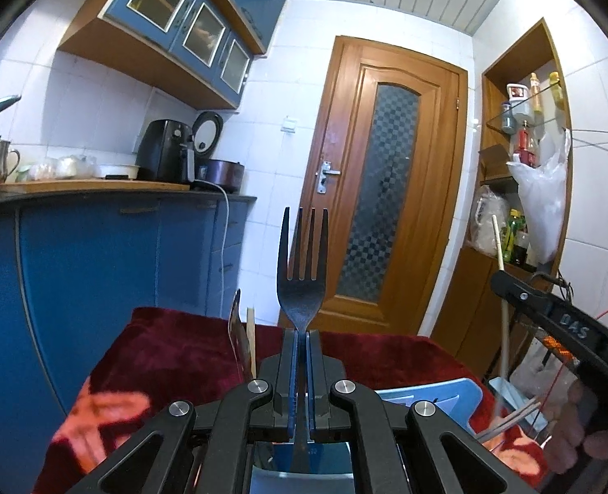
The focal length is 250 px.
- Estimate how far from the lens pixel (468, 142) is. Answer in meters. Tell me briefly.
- Somewhere near 1.193 m.
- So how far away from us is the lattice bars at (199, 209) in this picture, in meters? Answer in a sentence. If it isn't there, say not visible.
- not visible
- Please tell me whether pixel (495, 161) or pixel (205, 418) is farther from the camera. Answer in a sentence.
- Pixel (495, 161) is the more distant one.
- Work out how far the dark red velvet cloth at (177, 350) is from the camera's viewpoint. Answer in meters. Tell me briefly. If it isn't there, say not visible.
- Looks like 0.294 m.
